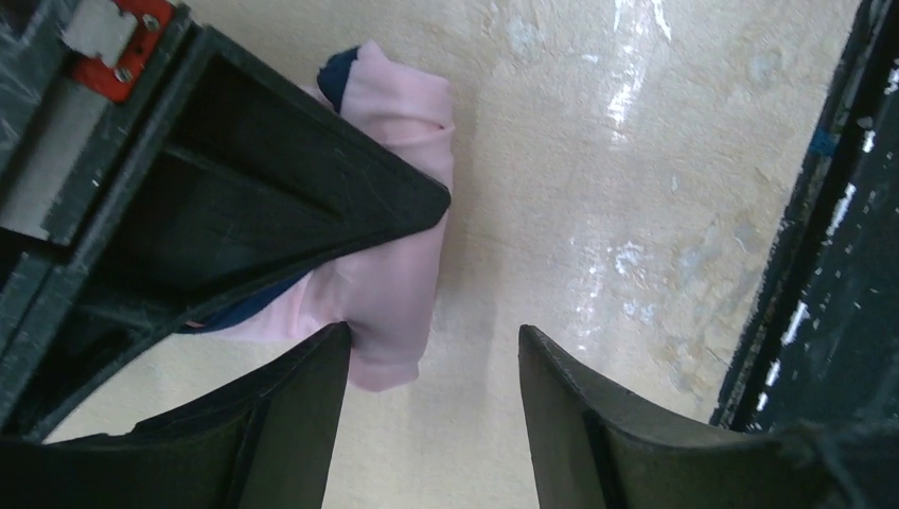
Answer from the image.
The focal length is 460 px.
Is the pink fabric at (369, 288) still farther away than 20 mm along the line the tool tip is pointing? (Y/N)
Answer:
N
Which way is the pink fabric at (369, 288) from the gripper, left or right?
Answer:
left
